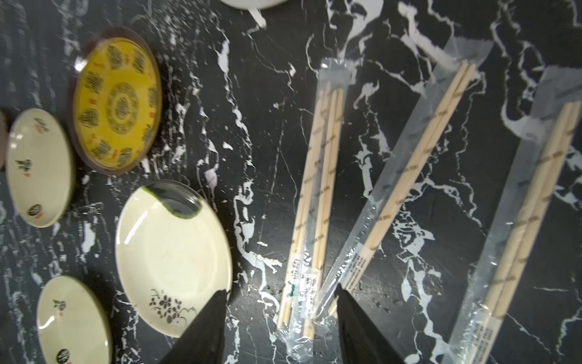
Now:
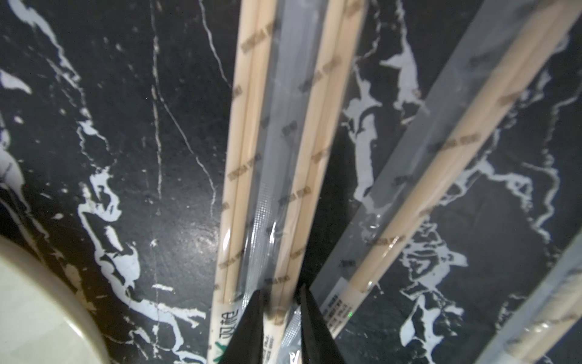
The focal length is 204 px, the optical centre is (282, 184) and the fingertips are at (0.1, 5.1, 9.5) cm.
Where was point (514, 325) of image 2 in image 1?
[477, 286]
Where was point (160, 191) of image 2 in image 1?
[272, 190]
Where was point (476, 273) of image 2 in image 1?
[442, 246]
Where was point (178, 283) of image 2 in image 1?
[270, 242]
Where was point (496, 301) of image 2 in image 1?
[459, 267]
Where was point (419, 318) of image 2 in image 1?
[412, 278]
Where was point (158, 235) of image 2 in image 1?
[266, 213]
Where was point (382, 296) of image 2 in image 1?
[385, 258]
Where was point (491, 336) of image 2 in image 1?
[464, 295]
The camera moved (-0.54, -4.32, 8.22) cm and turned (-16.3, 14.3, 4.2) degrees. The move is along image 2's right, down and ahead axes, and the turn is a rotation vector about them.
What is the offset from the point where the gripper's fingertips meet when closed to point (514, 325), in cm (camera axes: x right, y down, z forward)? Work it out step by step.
In image 1: (477, 286)
Lens distortion: small
Without the rotation = (477, 286) rotated by (16.3, -14.3, -4.2) degrees = (390, 201)
Parallax in x = 390 − 514 = -124 px
Pixels from centre = 390 − 282 = 108 px
Depth = (focal length × move right − pixels from centre × move ahead) ÷ parallax = (204 × (-0.54) − 108 × 8.22) ÷ (-124) = (-110.16 − 887.76) ÷ (-124) = -997.92 ÷ (-124) = 8.0 cm
Right of the camera ≈ 9.1 cm
Down from the camera ≈ 5.2 cm
Offset = (right, down, depth) − fingertips = (9.1, 5.2, 8.0) − (0.1, 5.1, 9.5) = (9.0, 0.1, -1.5) cm
If I closed now, would that point be between the fingertips? no
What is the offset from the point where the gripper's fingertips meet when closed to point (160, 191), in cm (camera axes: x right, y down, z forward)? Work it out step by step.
In image 1: (272, 190)
Lens distortion: small
Without the rotation = (272, 190) rotated by (16.3, -14.3, -4.2) degrees = (216, 132)
Parallax in y = 132 − 191 = -59 px
Pixels from centre = 132 − 184 = -52 px
Depth = (focal length × move down − pixels from centre × move ahead) ÷ parallax = (204 × (-4.32) − (-52) × 8.22) ÷ (-59) = (-881.28 − (-427.44)) ÷ (-59) = -453.84 ÷ (-59) = 7.7 cm
Right of the camera = (x − centre x) × depth ÷ focal length = (160 − 282) × 7.7 ÷ 204 = -4.6 cm
Down from the camera = (y − centre y) × depth ÷ focal length = (191 − 184) × 7.7 ÷ 204 = 0.3 cm
Offset = (right, down, depth) − fingertips = (-4.6, 0.3, 7.7) − (0.1, 5.1, 9.5) = (-4.7, -4.8, -1.8) cm
If I closed now, would that point be between the fingertips? no
